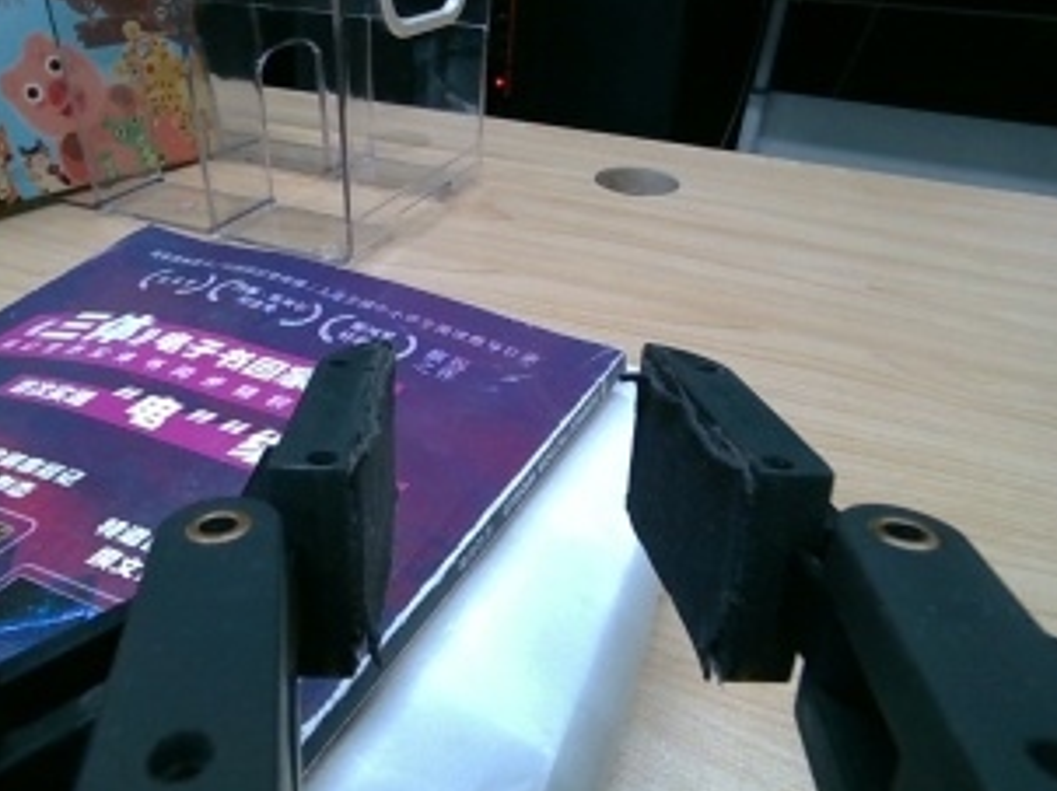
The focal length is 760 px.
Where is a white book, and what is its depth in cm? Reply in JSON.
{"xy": [537, 659], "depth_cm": 13.5}
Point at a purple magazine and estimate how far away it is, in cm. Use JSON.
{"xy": [148, 418], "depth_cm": 17.9}
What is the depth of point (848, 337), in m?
0.305
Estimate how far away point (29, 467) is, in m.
0.166
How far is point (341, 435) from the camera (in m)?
0.080
